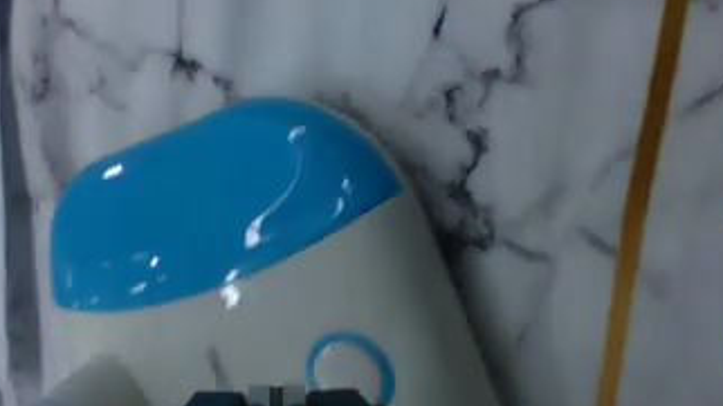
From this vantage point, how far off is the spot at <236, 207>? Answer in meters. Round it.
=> 0.30 meters.
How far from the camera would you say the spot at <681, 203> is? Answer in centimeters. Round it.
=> 26 centimeters.
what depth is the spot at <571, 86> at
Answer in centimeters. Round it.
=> 26 centimeters.
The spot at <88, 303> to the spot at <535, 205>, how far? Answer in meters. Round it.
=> 0.16 meters.
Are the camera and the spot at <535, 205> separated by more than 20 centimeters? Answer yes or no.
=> Yes.
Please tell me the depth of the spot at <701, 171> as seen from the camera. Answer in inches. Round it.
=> 10 inches.
